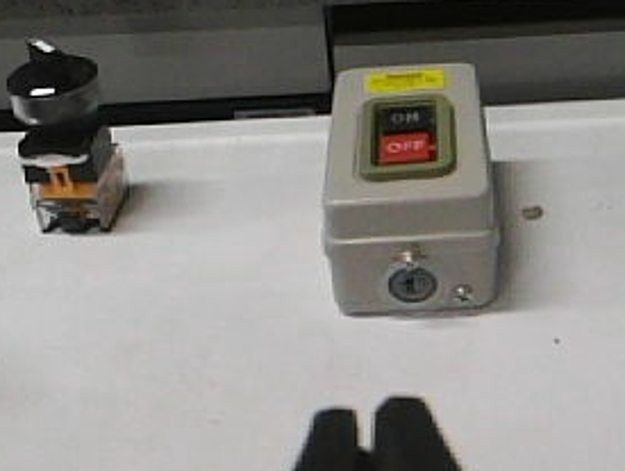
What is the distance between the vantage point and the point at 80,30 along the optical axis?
1.668 feet

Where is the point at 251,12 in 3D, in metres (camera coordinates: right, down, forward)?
(-0.028, -0.100, 0.501)

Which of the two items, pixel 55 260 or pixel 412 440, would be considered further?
pixel 55 260

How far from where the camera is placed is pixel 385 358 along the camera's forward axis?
1.236 ft

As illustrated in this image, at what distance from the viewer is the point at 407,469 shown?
9.6cm

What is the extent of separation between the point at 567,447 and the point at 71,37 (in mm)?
299

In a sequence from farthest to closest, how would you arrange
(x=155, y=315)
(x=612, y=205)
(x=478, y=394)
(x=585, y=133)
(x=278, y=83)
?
(x=278, y=83)
(x=585, y=133)
(x=612, y=205)
(x=155, y=315)
(x=478, y=394)

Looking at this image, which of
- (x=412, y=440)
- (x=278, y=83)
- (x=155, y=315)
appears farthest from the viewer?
(x=278, y=83)

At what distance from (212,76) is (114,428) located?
21.2 cm

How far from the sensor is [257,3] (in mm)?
485

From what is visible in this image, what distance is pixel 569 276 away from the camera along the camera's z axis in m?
0.403

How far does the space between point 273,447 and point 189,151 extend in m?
0.194

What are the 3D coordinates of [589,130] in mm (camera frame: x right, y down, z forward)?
(122, -46, 487)

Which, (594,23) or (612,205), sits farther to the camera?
(594,23)

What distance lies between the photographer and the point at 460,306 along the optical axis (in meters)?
0.389

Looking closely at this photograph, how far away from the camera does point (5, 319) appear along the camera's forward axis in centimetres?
41.7

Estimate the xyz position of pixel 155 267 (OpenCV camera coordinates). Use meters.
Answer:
(-0.060, 0.012, 0.435)

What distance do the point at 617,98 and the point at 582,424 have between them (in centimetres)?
21.7

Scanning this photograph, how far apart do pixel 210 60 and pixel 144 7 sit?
1.71 inches

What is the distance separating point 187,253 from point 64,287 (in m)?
0.048

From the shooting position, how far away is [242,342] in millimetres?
392

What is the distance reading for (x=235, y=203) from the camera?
1.534 ft

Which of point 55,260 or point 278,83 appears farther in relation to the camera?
point 278,83
